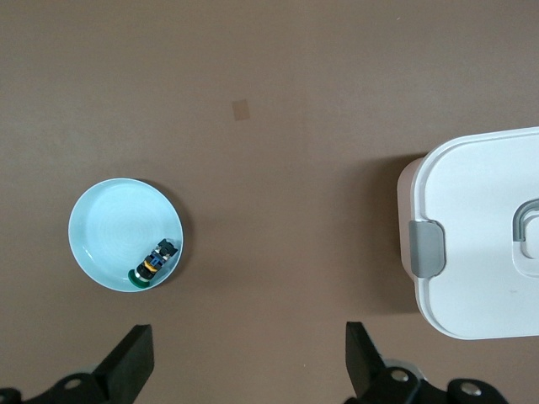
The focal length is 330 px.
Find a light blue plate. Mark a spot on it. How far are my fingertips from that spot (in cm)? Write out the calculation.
Where the fingertips would meet: at (251, 328), depth ≈ 16.4 cm
Light blue plate: at (122, 216), depth ≈ 53.1 cm
Ahead = object depth - fingertip depth = 53.1 - 16.4 = 36.7 cm
Right of the fingertips ≈ -23.4 cm
Down from the fingertips ≈ -4.4 cm
Total distance = sqrt(ahead^2 + right^2 + down^2) = sqrt(36.7^2 + (-23.4)^2 + (-4.4)^2) = 43.7 cm
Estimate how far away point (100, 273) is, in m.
0.54
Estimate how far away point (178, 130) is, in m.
0.51
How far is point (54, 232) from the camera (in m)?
0.54
